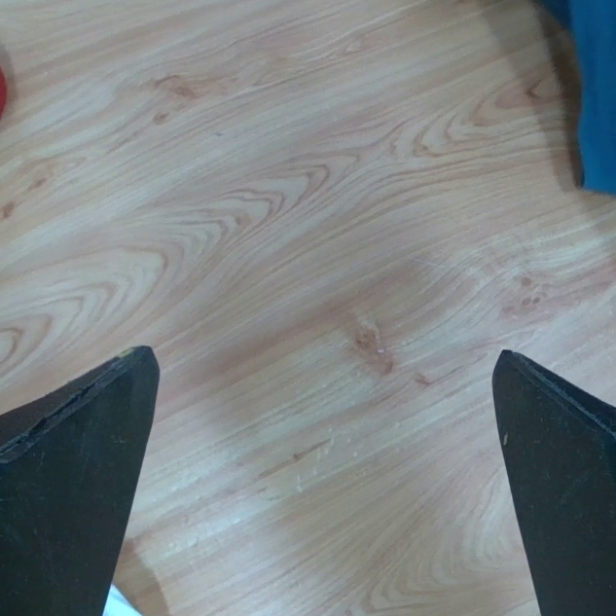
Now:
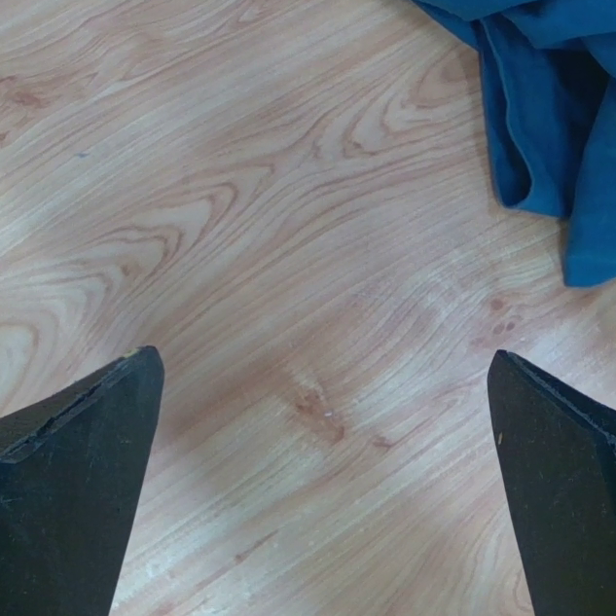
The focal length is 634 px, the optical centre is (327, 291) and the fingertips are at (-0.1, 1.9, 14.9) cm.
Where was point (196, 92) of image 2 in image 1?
[307, 98]
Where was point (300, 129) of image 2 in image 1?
[382, 132]
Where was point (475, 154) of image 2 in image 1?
[519, 163]
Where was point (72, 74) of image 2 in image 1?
[219, 77]
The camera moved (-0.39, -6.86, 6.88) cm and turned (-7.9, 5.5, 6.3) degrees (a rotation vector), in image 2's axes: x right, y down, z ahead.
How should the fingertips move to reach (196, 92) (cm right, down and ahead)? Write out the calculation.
In image 1: (307, 98)
Lens distortion: small
Corrected for the turn = (307, 98) rotated by (7.9, -5.5, -6.3) degrees = (215, 2)
Disparity in y = 2 - 92 = -90 px
Pixels from centre = 2 - 291 = -289 px
Depth = (focal length * move down - pixels from centre * move ahead) / disparity = (634 * (-6.86) - (-289) * 6.88) / (-90) = (-4349.24 - (-1988.32)) / (-90) = -2360.92 / (-90) = 26.2 cm
Right of the camera = (x - centre x) * depth / focal length = (196 - 327) * 26.2 / 634 = -5.4 cm
Down from the camera = (y - centre y) * depth / focal length = (92 - 291) * 26.2 / 634 = -8.2 cm
From the fingertips = (right, down, depth) - fingertips = (-5.4, -8.2, 26.2) - (-0.1, 1.9, 14.9) = (-5.3, -10.1, 11.3) cm
Between the fingers? no
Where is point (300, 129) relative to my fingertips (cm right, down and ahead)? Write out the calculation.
In image 1: (382, 132)
Lens distortion: small
Corrected for the turn = (382, 132) rotated by (7.9, -5.5, -6.3) degrees = (299, 34)
Disparity in y = 34 - 129 = -95 px
Pixels from centre = 34 - 291 = -257 px
Depth = (focal length * move down - pixels from centre * move ahead) / disparity = (634 * (-6.86) - (-257) * 6.88) / (-95) = (-4349.24 - (-1768.16)) / (-95) = -2581.08 / (-95) = 27.2 cm
Right of the camera = (x - centre x) * depth / focal length = (300 - 327) * 27.2 / 634 = -1.2 cm
Down from the camera = (y - centre y) * depth / focal length = (129 - 291) * 27.2 / 634 = -7.0 cm
From the fingertips = (right, down, depth) - fingertips = (-1.2, -7.0, 27.2) - (-0.1, 1.9, 14.9) = (-1.1, -8.9, 12.3) cm
Between the fingers? no
